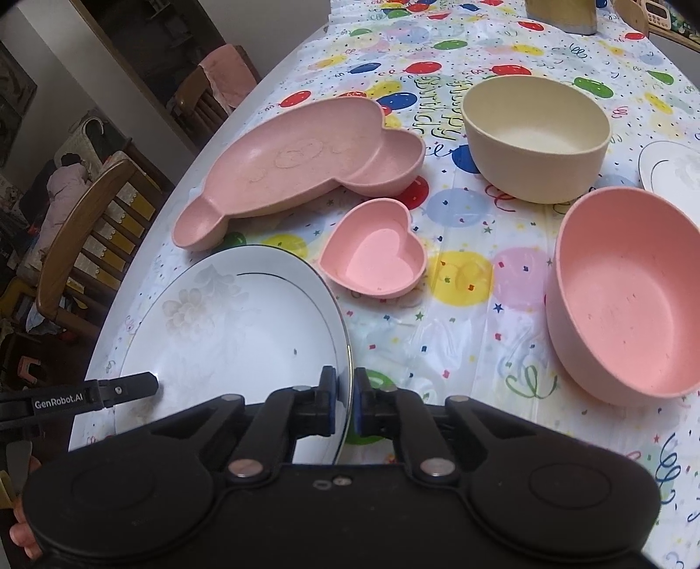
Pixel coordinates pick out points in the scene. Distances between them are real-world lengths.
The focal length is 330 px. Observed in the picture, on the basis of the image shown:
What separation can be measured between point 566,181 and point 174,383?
298 millimetres

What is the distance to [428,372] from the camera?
17.3 cm

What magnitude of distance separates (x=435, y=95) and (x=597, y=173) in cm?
20.7

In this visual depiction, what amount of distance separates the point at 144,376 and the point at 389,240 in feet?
0.653

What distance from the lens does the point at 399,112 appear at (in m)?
0.300

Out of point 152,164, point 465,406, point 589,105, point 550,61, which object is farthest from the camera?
point 152,164

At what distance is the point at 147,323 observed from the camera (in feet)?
0.712

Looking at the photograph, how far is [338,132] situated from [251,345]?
228 millimetres

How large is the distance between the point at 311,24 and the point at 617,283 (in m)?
1.114

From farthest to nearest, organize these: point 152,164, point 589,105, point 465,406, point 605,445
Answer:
point 152,164
point 589,105
point 605,445
point 465,406

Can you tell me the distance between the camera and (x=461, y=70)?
0.308 metres

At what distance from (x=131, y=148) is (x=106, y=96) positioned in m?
0.400

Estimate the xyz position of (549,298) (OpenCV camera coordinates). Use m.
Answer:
(0.102, 0.000, 0.138)

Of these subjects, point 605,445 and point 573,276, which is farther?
point 573,276

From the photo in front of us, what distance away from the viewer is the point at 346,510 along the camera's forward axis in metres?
0.047

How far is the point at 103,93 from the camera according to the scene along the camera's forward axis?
47.77 inches

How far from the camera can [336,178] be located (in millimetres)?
230

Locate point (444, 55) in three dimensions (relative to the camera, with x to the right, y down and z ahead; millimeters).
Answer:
(138, -332, 340)

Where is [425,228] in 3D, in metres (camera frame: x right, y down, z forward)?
(0.057, -0.048, 0.219)

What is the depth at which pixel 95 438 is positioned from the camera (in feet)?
0.804

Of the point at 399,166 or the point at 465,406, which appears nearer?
the point at 465,406

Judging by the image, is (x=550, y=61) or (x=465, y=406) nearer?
(x=465, y=406)

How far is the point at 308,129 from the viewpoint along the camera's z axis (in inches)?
12.48
